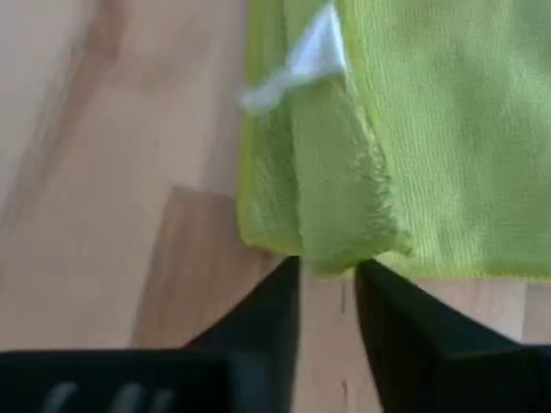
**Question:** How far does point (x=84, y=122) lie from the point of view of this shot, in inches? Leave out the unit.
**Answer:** 5.1

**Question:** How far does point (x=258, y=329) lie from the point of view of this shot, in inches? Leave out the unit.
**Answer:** 2.5

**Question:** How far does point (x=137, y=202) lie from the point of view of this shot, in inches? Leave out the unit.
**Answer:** 5.0

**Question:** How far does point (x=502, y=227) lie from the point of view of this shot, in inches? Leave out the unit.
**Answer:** 4.8

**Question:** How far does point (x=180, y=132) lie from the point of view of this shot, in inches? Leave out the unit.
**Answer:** 5.2

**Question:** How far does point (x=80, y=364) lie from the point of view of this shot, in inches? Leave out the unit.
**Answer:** 1.4

